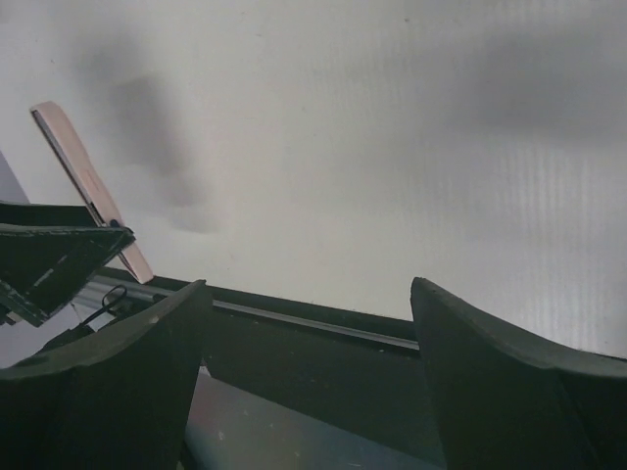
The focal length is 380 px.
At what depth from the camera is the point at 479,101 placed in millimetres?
203

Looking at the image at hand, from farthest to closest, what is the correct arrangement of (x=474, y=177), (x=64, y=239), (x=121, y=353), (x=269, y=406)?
(x=269, y=406) > (x=64, y=239) > (x=474, y=177) > (x=121, y=353)

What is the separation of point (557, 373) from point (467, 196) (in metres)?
0.186

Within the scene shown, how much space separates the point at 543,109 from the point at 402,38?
0.271ft

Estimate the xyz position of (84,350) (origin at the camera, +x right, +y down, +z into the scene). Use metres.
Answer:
(-0.049, 0.023, 0.080)

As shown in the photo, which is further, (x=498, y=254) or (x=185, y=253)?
(x=185, y=253)

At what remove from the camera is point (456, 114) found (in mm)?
212

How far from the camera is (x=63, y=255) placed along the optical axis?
25.8cm

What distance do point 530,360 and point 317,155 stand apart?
225 millimetres

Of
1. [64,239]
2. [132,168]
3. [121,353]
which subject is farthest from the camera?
[132,168]

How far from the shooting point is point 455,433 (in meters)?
0.102

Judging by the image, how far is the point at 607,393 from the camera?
49mm

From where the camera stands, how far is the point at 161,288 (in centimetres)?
51.9

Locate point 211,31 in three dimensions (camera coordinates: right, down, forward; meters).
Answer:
(-0.075, -0.151, 0.275)

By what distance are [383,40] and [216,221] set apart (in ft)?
0.768

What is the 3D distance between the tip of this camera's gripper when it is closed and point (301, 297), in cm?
21.5

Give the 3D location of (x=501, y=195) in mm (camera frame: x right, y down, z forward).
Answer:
(108, -26, 220)

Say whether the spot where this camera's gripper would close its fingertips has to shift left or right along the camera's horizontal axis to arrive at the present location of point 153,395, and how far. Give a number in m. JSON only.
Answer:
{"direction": "left", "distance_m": 0.039}

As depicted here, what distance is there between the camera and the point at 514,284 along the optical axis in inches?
9.52

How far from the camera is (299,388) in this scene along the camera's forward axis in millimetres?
434

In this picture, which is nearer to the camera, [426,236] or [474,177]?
[474,177]

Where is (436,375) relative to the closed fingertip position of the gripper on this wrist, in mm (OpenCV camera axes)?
(39, 24, -32)

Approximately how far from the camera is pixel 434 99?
8.44 inches

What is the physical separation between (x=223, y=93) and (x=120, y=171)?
20.8 centimetres

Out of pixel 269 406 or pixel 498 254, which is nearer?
pixel 498 254

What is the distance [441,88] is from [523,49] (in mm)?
42

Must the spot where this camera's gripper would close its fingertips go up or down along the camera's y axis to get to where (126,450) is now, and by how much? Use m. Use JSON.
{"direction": "down", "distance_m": 0.028}
